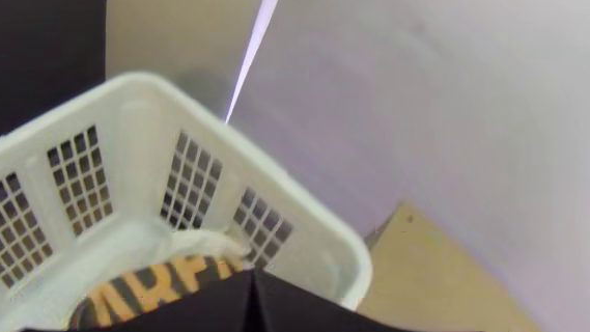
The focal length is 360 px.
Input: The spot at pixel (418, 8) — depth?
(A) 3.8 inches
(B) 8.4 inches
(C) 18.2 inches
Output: (C) 18.2 inches
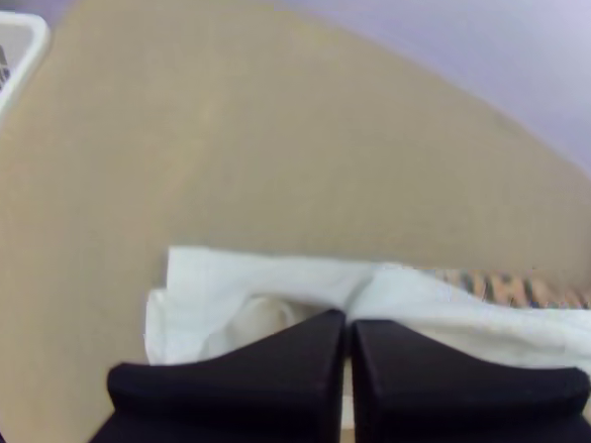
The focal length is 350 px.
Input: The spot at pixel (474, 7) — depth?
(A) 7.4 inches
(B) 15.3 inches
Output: (B) 15.3 inches
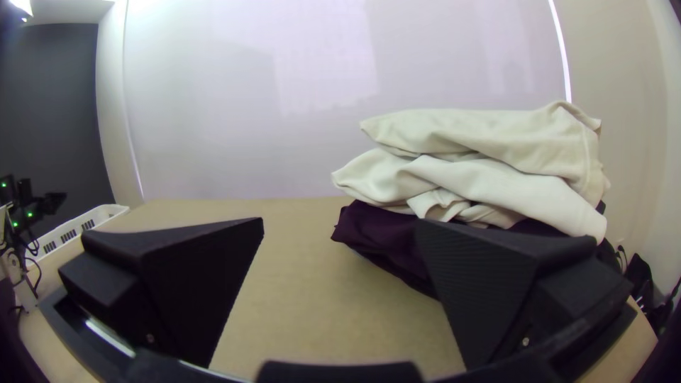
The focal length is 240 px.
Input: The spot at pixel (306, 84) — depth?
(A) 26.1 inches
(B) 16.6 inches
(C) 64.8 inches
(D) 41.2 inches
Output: (A) 26.1 inches
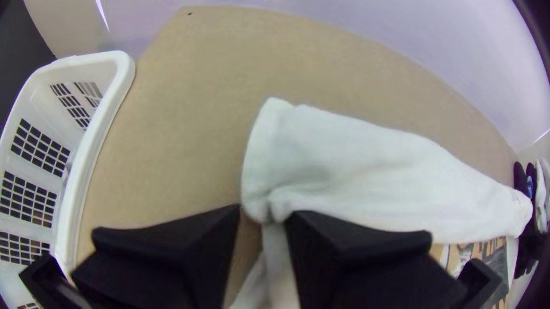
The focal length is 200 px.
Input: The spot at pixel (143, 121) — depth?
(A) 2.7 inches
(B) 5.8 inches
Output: (B) 5.8 inches
